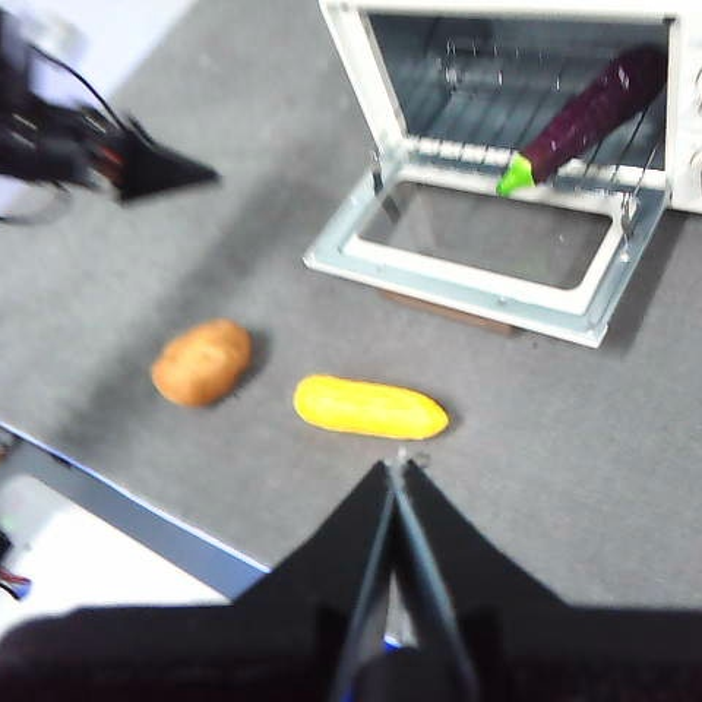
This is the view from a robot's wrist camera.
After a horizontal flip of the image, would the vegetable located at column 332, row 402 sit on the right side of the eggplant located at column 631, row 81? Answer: yes
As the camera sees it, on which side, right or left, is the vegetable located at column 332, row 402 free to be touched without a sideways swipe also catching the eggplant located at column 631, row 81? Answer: left
